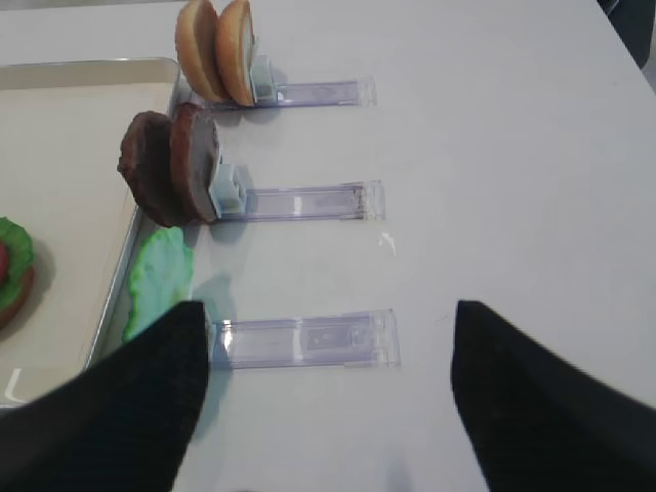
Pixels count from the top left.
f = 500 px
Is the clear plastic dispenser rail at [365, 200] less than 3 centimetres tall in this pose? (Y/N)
N
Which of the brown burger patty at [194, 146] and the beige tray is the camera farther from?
the beige tray
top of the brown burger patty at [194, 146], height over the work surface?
9.5 centimetres
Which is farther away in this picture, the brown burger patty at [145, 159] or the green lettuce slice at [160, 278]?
the brown burger patty
